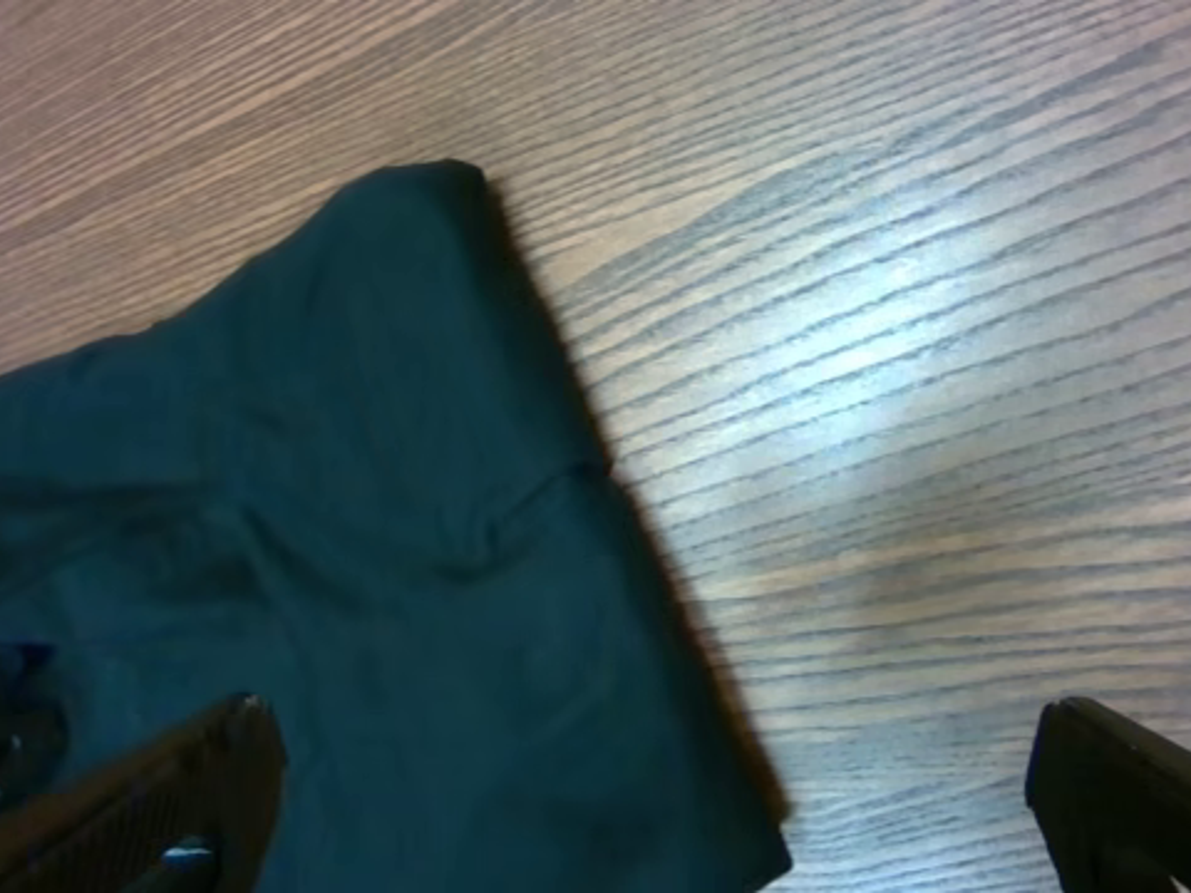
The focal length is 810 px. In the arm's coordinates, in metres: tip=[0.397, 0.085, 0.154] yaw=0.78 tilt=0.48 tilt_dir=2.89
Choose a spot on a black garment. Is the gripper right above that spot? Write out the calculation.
Black garment: at (279, 499)
Going straight down, the gripper lands at: (790, 547)
Gap right in the picture ≈ -0.187 m
Gap up in the picture ≈ 0.009 m
Picture right, in the arm's axes = (cos(yaw), sin(yaw)) = (cos(0.78), sin(0.78)) = (0.711, 0.703)
Picture up, in the arm's axes = (-sin(yaw), cos(yaw)) = (-0.703, 0.711)
Move = gap right × picture right + gap up × picture up = -0.187 × (0.711, 0.703) + 0.009 × (-0.703, 0.711) = (-0.139, -0.125) m
New position = tip + move = (0.397, 0.085) + (-0.139, -0.125) = (0.258, -0.040) m
Distance to move = √((-0.139)² + (-0.125)²) = 0.187 m
Lined up (within 0.02 m)? 0.187 ≥ 0.02, so no
